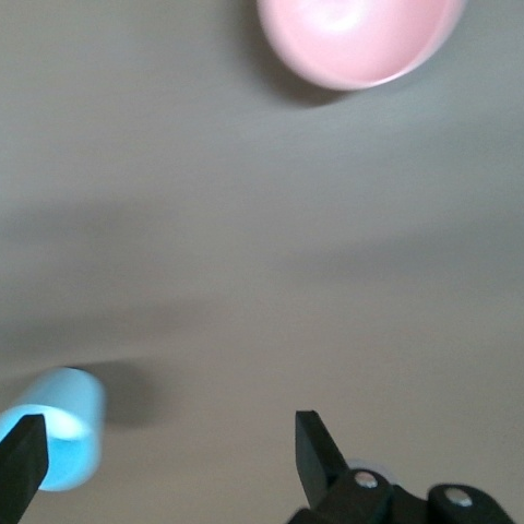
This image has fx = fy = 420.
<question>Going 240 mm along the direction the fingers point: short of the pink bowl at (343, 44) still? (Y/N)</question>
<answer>N</answer>
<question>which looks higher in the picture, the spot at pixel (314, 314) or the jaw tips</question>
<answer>the spot at pixel (314, 314)</answer>
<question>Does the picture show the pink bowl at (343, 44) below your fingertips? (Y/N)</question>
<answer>N</answer>
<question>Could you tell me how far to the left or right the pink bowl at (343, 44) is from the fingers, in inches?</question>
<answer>4.8 right</answer>
